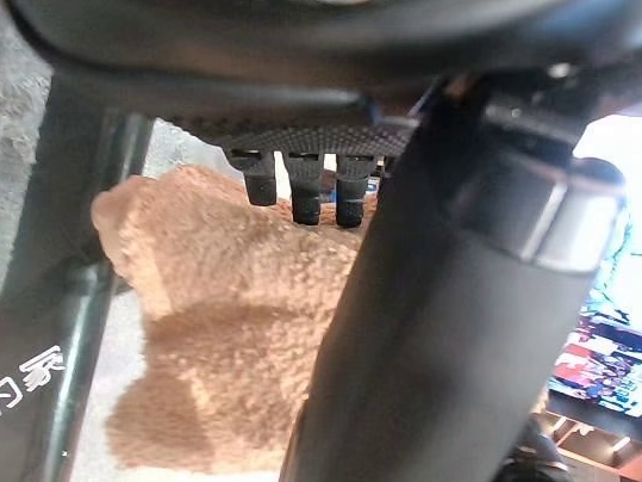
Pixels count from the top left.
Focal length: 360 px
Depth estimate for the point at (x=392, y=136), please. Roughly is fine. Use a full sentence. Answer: From the lens, the point at (x=392, y=136) is about 76 mm away.
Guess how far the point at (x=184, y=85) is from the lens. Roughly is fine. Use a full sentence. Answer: Relative to the camera, the point at (x=184, y=85) sits at a depth of 58 mm.
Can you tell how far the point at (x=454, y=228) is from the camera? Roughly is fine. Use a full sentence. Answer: The picture puts the point at (x=454, y=228) at a depth of 67 mm.
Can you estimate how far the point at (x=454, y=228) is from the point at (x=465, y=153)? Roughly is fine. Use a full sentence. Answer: The estimated distance from the point at (x=454, y=228) to the point at (x=465, y=153) is 14 mm.
